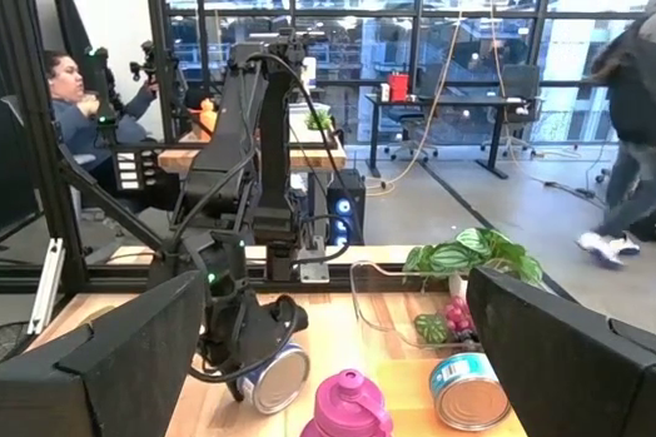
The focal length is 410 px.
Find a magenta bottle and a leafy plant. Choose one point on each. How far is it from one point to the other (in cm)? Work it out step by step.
Magenta bottle: pixel (349, 426), depth: about 24.9 cm
Leafy plant: pixel (480, 248), depth: about 61.1 cm
Gap in the image plane: about 25.0 cm
Depth gap = 61.1 - 24.9 = 36.2 cm
Distance = sqrt(gap in the image plane^2 + depth gap^2) = sqrt(25.0^2 + 36.2^2) = 44.0 cm
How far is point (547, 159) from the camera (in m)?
4.78
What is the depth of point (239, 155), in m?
0.44
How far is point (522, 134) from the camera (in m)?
4.62
